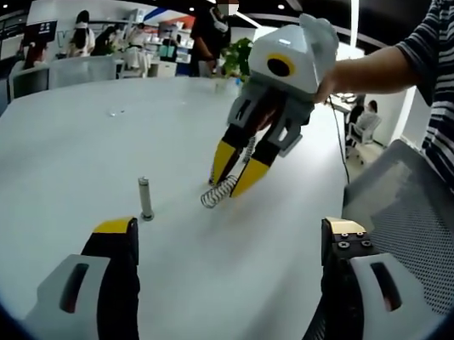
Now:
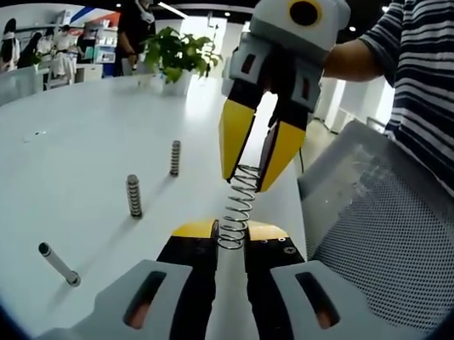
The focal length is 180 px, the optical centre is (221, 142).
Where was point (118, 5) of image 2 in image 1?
[191, 9]
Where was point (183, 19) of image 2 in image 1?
[256, 28]
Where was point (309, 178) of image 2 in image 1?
[353, 187]
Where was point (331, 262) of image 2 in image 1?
hidden
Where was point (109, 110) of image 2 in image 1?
[189, 105]
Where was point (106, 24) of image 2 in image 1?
[180, 26]
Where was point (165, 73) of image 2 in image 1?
[242, 80]
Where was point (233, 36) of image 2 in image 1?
hidden
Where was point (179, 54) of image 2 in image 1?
hidden
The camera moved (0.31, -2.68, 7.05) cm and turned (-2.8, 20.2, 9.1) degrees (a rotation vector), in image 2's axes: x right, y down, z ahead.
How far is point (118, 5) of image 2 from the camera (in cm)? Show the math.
Match in image 1: (191, 9)
Lens distortion: too large to triangulate
Depth by eye: about 319.8 cm
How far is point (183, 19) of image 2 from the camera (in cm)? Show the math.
Match in image 1: (256, 28)
Lens distortion: too large to triangulate
Depth by eye: about 395.1 cm
